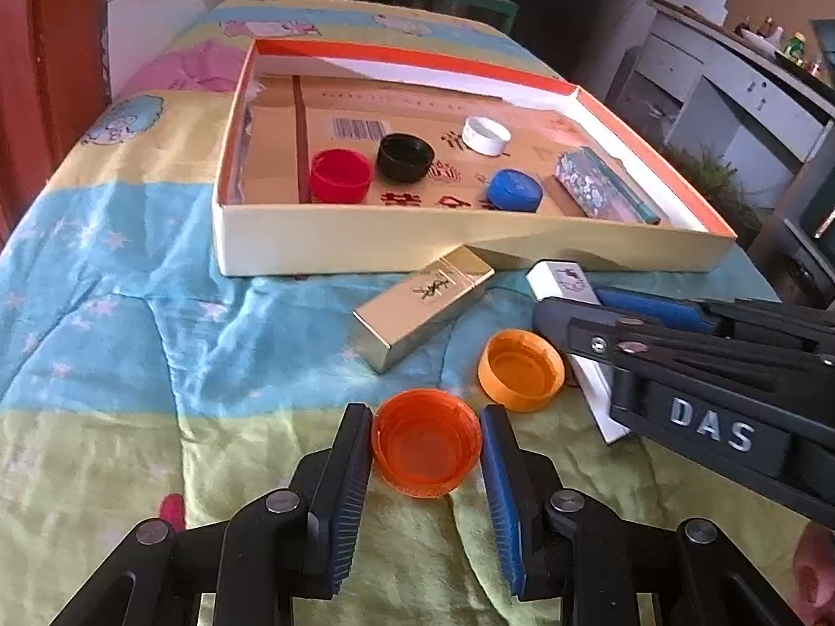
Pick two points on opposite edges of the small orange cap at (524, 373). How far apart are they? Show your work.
Actual size ≈ 3.0 cm
Edge pixels: (484, 350), (557, 392)
Size in the image = √((557 - 484)² + (392 - 350)²) = 84 px
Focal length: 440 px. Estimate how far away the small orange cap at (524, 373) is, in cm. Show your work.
Depth = focal length · actual size / size in the image = 440 · 3.0 / 84 = 15.7 cm
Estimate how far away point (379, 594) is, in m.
0.10
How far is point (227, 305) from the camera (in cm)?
15.1
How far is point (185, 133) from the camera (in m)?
0.22
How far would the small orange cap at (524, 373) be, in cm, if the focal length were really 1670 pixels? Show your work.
Depth = focal length · actual size / size in the image = 1670 · 3.0 / 84 = 59.6 cm
